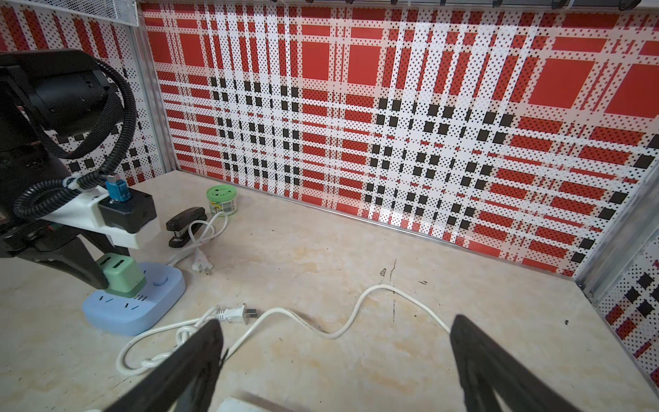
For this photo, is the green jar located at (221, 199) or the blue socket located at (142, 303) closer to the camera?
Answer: That's the blue socket.
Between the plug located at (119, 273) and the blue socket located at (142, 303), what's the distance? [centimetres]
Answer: My estimate is 8.2 cm.
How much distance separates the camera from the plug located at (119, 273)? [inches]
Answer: The camera is 10.6 in from the plug located at (119, 273).
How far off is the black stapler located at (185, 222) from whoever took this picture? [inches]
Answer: I'd say 18.7 in.
